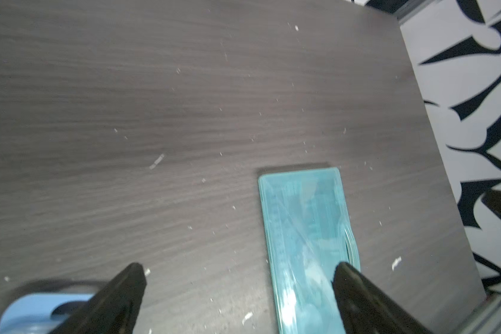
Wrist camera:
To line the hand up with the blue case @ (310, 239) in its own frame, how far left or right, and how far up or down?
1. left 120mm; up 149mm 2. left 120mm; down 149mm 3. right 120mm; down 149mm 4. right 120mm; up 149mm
3
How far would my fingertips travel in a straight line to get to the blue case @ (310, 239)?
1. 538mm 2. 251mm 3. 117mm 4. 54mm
2
